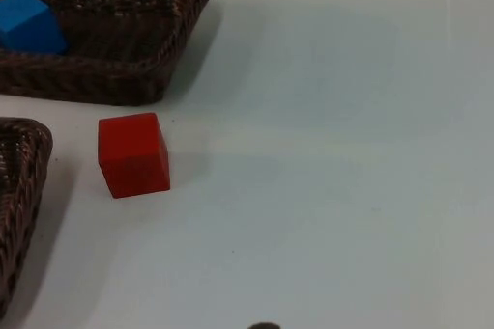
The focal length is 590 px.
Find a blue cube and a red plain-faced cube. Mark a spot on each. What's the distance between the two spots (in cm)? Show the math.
Blue cube: pixel (29, 24), depth: about 57.1 cm
Red plain-faced cube: pixel (133, 164), depth: about 47.3 cm
Offset across the image: about 19.1 cm
Depth offset = 57.1 - 47.3 = 9.8 cm
Total distance = sqrt(offset across the image^2 + depth offset^2) = sqrt(19.1^2 + 9.8^2) = 21.5 cm
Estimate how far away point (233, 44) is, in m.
0.65
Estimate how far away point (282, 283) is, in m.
0.44
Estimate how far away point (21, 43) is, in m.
0.57
